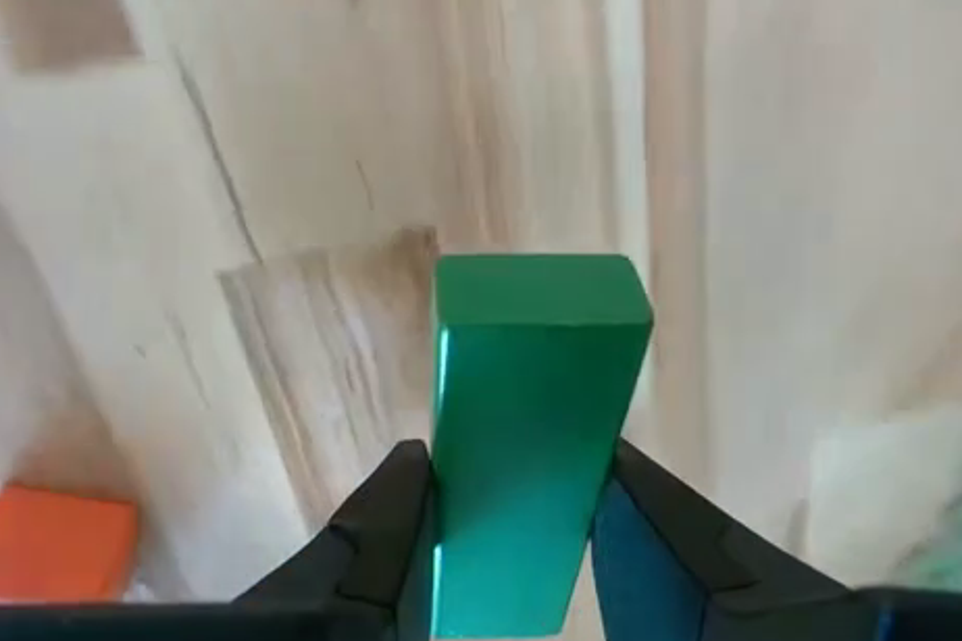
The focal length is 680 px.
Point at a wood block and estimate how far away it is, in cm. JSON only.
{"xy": [51, 546], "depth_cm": 13.6}
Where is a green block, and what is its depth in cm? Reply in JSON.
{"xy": [544, 317], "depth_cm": 7.7}
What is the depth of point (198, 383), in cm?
14.2
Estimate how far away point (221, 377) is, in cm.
14.3
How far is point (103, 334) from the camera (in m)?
0.134
